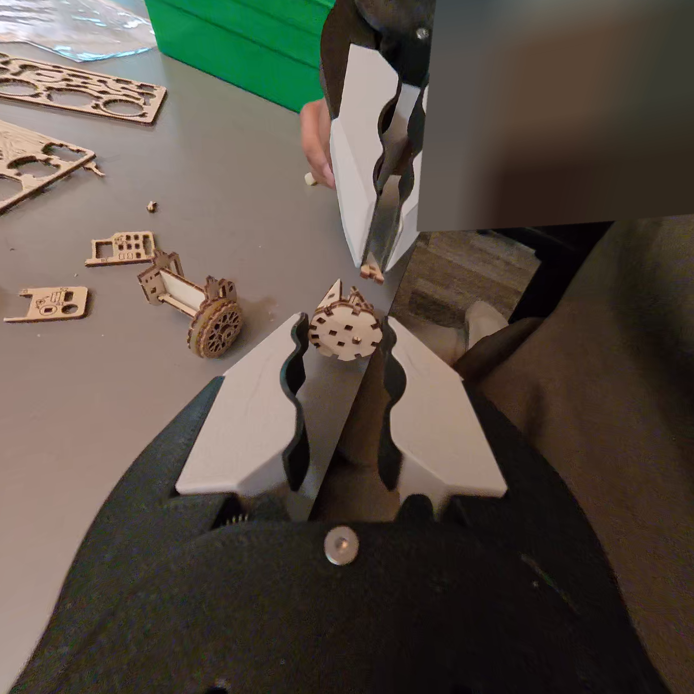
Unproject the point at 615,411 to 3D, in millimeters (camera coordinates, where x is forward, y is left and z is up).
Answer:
(149, -137, -33)

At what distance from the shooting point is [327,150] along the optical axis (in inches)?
6.90

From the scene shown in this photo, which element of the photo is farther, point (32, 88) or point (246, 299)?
point (32, 88)

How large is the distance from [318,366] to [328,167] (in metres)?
0.124

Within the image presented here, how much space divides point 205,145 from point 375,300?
236mm

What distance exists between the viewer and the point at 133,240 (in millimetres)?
195

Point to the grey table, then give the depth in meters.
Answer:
(225, 188), 0.256 meters

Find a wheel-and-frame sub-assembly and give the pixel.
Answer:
(195,304)

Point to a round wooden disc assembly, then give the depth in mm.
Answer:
[345,336], 131 mm

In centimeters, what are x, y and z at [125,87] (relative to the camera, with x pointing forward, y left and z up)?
(30.5, 23.3, 27.2)

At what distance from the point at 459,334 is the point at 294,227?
21.2 cm

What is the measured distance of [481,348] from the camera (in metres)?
0.262

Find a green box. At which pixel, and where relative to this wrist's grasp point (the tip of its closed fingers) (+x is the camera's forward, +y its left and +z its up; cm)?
[240,45], offset (18.8, 12.5, 33.9)

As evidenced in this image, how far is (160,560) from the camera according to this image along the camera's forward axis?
0.169 feet

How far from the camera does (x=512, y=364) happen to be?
0.638ft

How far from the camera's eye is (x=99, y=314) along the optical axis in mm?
164

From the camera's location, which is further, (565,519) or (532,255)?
(532,255)

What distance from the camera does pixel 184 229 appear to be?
216 mm

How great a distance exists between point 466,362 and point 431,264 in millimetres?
1383

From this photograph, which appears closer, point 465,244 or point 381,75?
point 381,75

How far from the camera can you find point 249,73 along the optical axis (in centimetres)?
36.1
